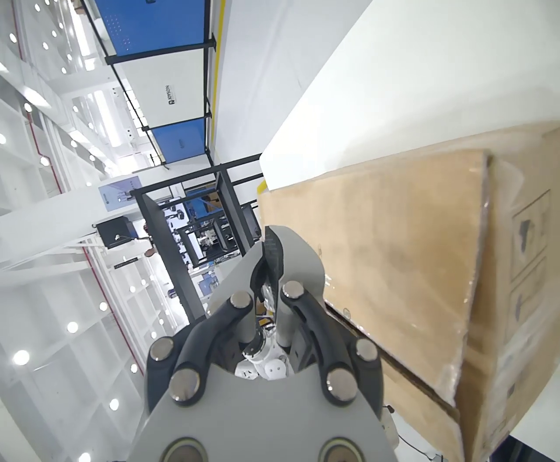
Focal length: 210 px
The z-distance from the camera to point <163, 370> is 7 cm.
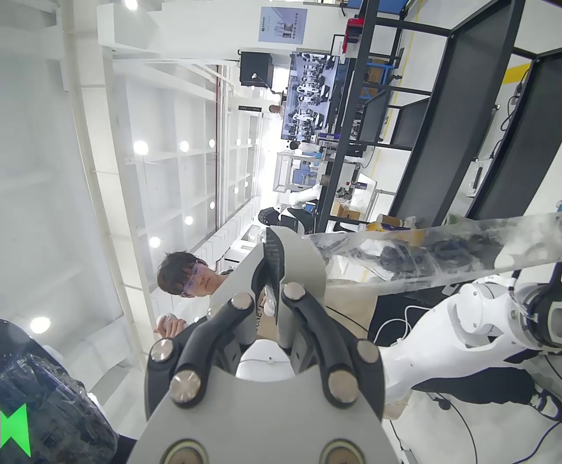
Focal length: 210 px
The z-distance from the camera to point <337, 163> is 59 cm.
